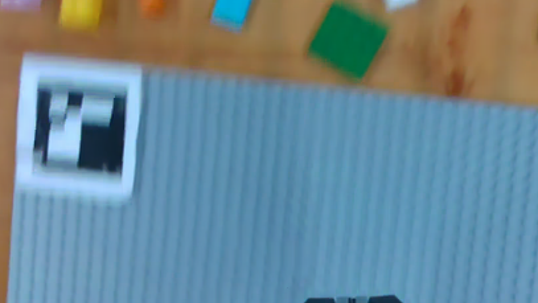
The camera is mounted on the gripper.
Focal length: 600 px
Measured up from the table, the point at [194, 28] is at 0.000m.
